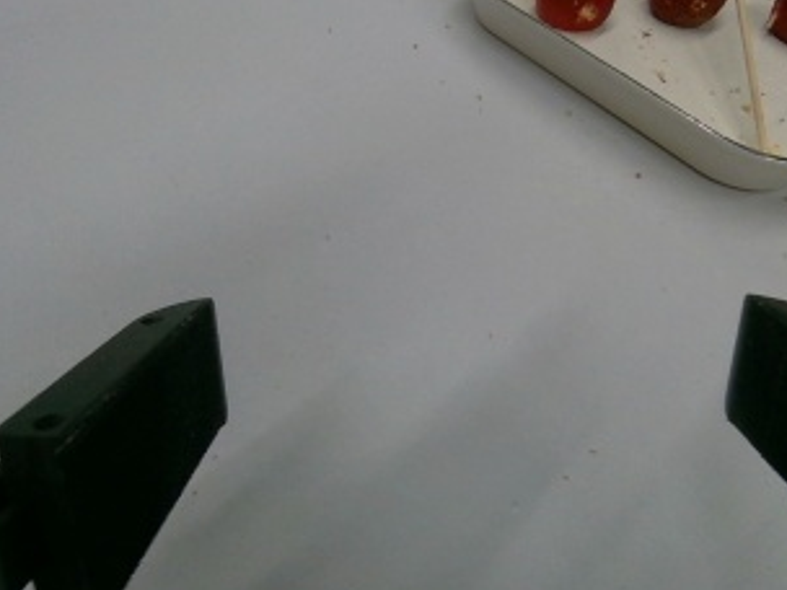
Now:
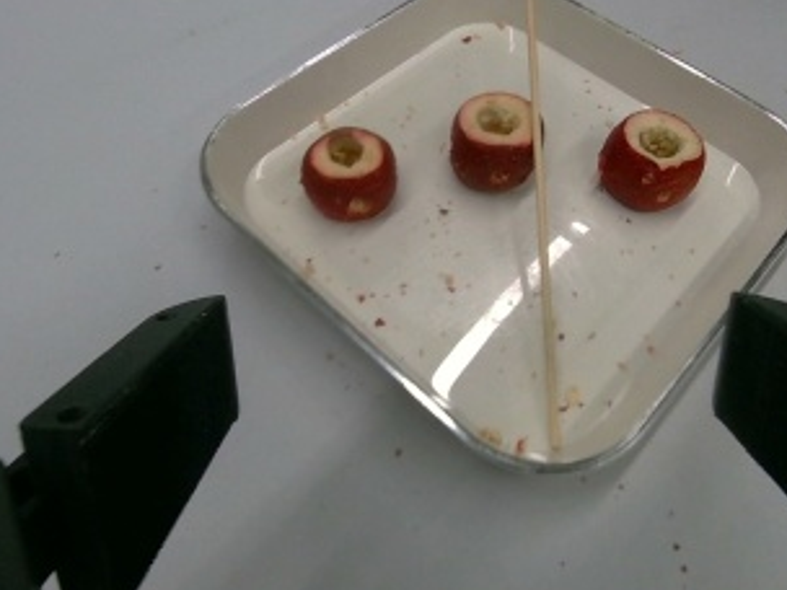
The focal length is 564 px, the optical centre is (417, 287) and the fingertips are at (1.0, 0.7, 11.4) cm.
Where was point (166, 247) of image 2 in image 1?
[420, 33]
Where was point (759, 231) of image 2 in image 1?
out of view
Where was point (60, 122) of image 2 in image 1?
out of view
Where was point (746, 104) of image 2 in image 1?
out of view
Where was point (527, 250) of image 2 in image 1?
[720, 63]
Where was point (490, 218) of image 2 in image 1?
[685, 42]
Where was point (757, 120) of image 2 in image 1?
out of view
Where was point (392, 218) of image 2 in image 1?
[605, 34]
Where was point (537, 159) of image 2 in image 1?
out of view
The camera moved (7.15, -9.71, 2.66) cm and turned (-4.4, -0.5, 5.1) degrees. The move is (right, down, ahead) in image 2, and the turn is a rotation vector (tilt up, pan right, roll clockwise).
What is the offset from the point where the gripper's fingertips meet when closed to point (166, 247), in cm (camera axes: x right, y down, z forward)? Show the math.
In image 1: (420, 33)
Lens distortion: small
Without the rotation = (420, 33) rotated by (4.4, 0.5, -5.1) degrees = (400, -20)
Shift in y = -20 - 247 = -267 px
Pixels from centre = -20 - 287 = -307 px
Depth = (focal length * move down - pixels from centre * move ahead) / shift = (564 * (-9.71) - (-307) * 2.66) / (-267) = (-5476.44 - (-816.62)) / (-267) = -4659.82 / (-267) = 17.5 cm
Right of the camera = (x - centre x) * depth / focal length = (166 - 417) * 17.5 / 564 = -7.8 cm
Down from the camera = (y - centre y) * depth / focal length = (247 - 287) * 17.5 / 564 = -1.2 cm
From the fingertips = (right, down, depth) - fingertips = (-7.8, -1.2, 17.5) - (1.0, 0.7, 11.4) = (-8.8, -1.9, 6.1) cm
Would closing now pinch that exact spot? no
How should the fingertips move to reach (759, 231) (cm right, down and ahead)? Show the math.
In image 1: out of view, so can't triangulate
Estimated depth ≈ 17.7 cm
Right of the camera = (x - centre x) * depth / focal length = (759 - 417) * 17.7 / 564 = 10.7 cm
Down from the camera = (y - centre y) * depth / focal length = (231 - 287) * 17.7 / 564 = -1.8 cm
From the fingertips = (right, down, depth) - fingertips = (10.7, -1.8, 17.7) - (1.0, 0.7, 11.4) = (9.7, -2.5, 6.3) cm
Would closing now pinch that exact spot? no
